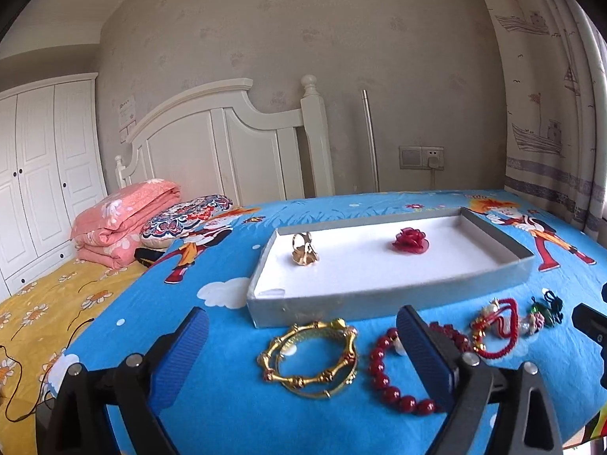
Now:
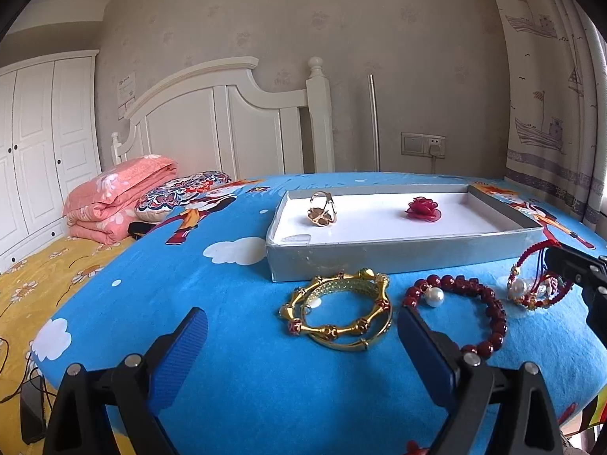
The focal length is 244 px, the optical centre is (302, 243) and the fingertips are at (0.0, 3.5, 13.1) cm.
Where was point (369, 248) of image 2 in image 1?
[343, 298]
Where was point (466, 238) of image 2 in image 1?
[443, 281]
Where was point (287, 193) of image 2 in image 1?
[278, 228]
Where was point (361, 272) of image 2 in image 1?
[333, 322]
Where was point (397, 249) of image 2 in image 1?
[373, 295]
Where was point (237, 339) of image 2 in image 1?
[220, 383]
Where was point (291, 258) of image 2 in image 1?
[269, 308]
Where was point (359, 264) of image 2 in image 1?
[335, 310]
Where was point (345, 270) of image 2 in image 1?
[321, 317]
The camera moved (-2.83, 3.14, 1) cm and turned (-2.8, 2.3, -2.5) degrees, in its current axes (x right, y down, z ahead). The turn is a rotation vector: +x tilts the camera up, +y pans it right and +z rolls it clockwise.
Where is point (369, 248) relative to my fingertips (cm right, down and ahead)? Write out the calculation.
In image 1: (343, 298)
Lens distortion: small
Corrected for the turn = (343, 298) rotated by (2.8, -2.3, 2.5) degrees = (331, 287)
Disparity in y = 287 - 248 = 39 px
Pixels from centre = 287 - 243 = 44 px
Depth = (focal length · move down - pixels from centre · move ahead) / disparity = (244 · 3.14 - 44 · 1) / 39 = (766.16 - 44) / 39 = 722.16 / 39 = 18.5 cm
Right of the camera = (x - centre x) · depth / focal length = (369 - 302) · 18.5 / 244 = 5.1 cm
Down from the camera = (y - centre y) · depth / focal length = (248 - 243) · 18.5 / 244 = 0.4 cm
From the fingertips = (right, down, depth) - fingertips = (5.1, 0.4, 18.5) - (0.0, 3.5, 13.1) = (5.1, -3.1, 5.4) cm
Between the fingers? no
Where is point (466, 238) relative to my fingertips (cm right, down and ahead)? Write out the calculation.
In image 1: (443, 281)
Lens distortion: too large to triangulate
Depth ≈ 17.0 cm
Right of the camera ≈ 13.7 cm
Down from the camera ≈ -0.4 cm
From the fingertips = (right, down, depth) - fingertips = (13.7, -0.4, 17.0) - (0.0, 3.5, 13.1) = (13.7, -3.9, 3.9) cm
Between the fingers? no
